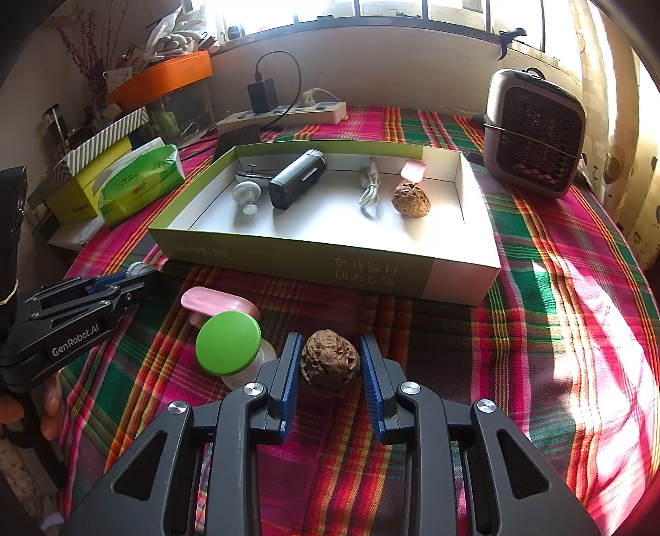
Please tell me the depth of the white suction hook @ 246,193 as seen from the camera.
(A) 307 mm
(B) 206 mm
(C) 139 mm
-> (B)
The pink clip @ 210,300 — depth?
(A) 63 mm
(B) 131 mm
(C) 272 mm
-> (B)
Say which is more distant from the camera: the brown walnut @ 328,361 or the open green-sided box @ 330,268.
(A) the brown walnut
(B) the open green-sided box
-> (B)
Identify the one closer to the camera: the point at 278,114 or the point at 322,276.
(A) the point at 322,276
(B) the point at 278,114
-> (A)
Depth estimate for the point at 413,95, please.
(A) 198 mm
(B) 289 mm
(C) 423 mm
-> (C)
Give the depth of the point at 219,424 relative to the camera.
(A) 13 mm
(B) 28 mm
(C) 130 mm
(D) 60 mm
-> (D)
From where this photo was taken, how far away is the point at 341,118?
(A) 229 mm
(B) 383 mm
-> (B)
